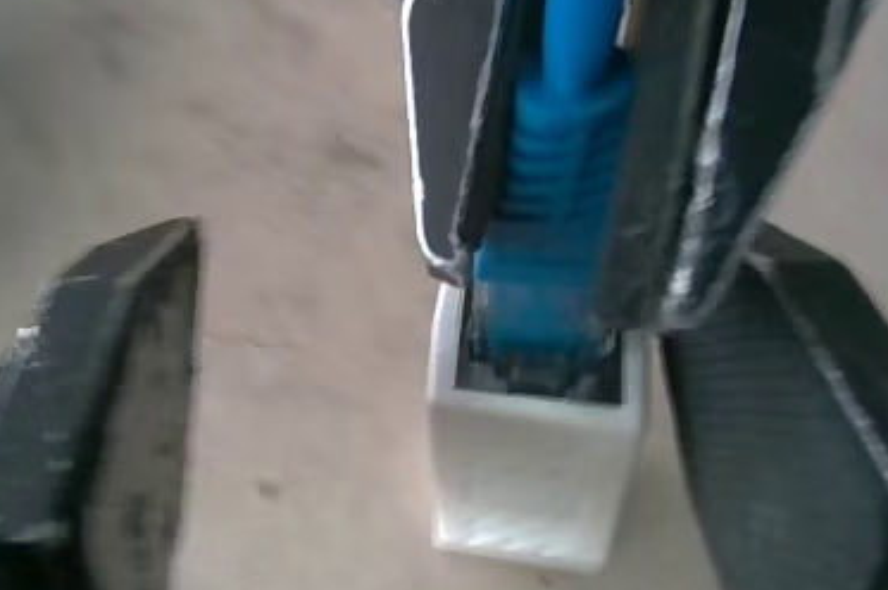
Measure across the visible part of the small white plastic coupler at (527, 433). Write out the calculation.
Actual size: about 1.9 cm
Edge pixels: (428, 414), (638, 456)
Size in pixels = sqrt((638 - 428)^2 + (456 - 414)^2) = 214 px
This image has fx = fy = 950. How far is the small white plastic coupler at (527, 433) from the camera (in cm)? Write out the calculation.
Distance from the camera = focal length * actual size / size in pixels = 950 * 1.9 / 214 = 8.4 cm
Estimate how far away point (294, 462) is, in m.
0.117
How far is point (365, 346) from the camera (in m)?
0.127
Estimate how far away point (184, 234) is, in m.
0.096
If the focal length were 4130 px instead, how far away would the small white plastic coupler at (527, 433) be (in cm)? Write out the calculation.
Distance from the camera = focal length * actual size / size in pixels = 4130 * 1.9 / 214 = 36.7 cm
